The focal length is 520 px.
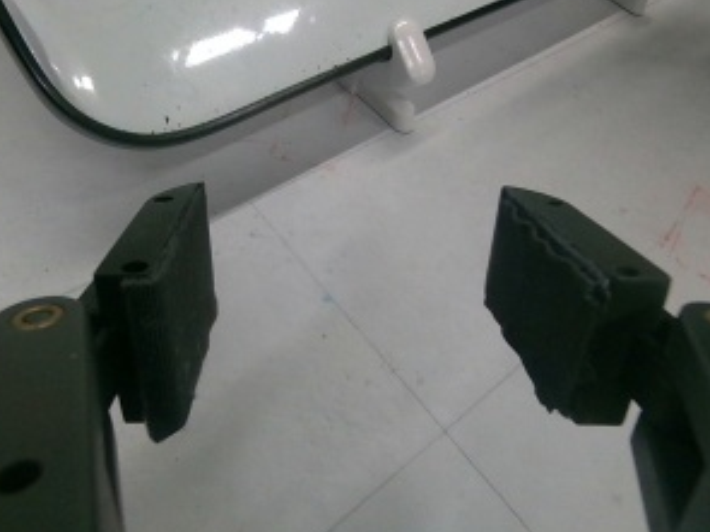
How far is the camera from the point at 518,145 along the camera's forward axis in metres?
0.21

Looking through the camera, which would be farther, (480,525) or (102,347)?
(480,525)

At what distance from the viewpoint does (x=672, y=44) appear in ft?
0.90

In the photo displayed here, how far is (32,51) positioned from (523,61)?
20.1cm

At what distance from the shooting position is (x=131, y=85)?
0.14m

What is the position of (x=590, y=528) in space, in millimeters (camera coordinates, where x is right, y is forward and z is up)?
(60, 136, -67)

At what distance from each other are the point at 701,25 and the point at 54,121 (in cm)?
31.8

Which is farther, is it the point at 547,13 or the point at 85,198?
the point at 547,13

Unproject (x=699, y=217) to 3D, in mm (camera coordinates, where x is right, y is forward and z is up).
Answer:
(131, 208, 18)

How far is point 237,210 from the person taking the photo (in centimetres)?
17.0

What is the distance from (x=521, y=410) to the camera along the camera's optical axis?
15.1 cm

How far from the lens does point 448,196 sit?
0.624ft

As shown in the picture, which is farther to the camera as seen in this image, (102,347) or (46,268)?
(46,268)

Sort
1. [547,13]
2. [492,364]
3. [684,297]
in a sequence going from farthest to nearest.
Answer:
[547,13], [684,297], [492,364]

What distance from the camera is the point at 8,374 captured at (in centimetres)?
6.2

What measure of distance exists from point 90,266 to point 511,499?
5.28 inches

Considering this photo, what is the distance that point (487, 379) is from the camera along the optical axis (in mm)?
154

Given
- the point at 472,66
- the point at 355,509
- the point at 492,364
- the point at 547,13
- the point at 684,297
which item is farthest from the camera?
the point at 547,13

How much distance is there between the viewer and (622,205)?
0.20 meters

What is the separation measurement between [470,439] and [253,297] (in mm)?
73

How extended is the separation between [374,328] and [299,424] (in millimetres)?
36

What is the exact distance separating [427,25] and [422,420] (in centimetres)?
13.6

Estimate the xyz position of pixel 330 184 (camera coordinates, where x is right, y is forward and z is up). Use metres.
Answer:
(-0.009, 0.184, 0.029)
